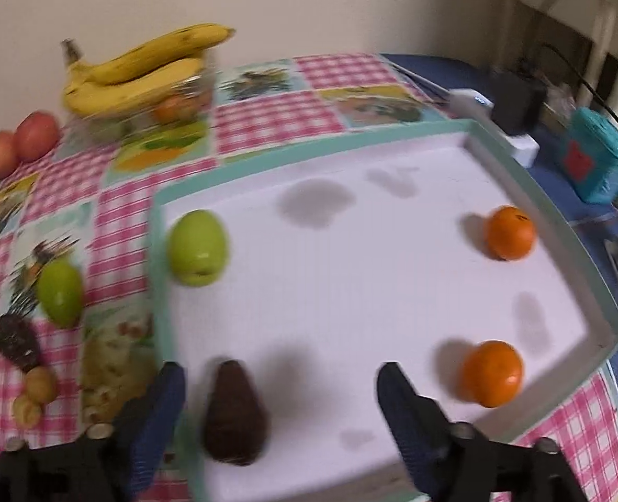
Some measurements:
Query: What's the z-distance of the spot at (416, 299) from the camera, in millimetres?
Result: The spot at (416, 299) sits about 191 millimetres away.
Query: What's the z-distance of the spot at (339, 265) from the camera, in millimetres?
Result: The spot at (339, 265) sits about 206 millimetres away.
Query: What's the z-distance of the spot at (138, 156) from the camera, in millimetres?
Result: The spot at (138, 156) sits about 291 millimetres away.
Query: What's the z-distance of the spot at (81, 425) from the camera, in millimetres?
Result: The spot at (81, 425) sits about 144 millimetres away.
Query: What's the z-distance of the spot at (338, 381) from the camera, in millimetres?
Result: The spot at (338, 381) sits about 163 millimetres away.
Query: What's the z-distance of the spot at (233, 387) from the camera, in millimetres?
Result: The spot at (233, 387) sits about 143 millimetres away.
